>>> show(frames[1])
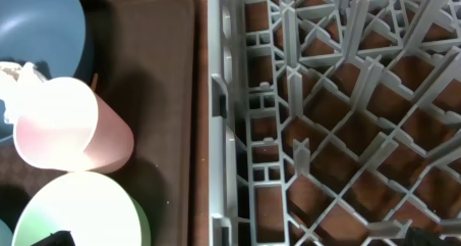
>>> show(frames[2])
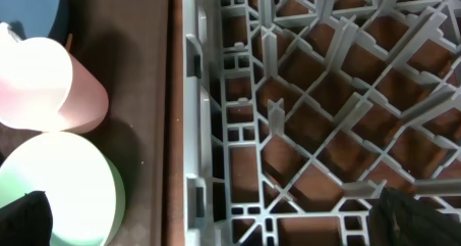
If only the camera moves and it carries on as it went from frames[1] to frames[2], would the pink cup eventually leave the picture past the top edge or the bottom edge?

The top edge.

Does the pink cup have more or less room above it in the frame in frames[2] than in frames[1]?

Less.

